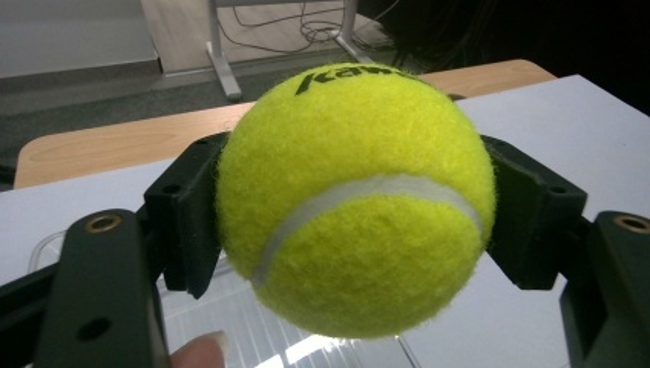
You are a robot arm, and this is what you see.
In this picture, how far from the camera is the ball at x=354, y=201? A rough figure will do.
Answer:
It's roughly 7 centimeters from the lens.
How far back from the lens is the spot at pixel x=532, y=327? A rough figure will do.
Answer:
Close to 25 centimeters.
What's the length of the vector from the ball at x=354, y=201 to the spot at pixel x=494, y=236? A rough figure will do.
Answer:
They're about 5 centimeters apart.
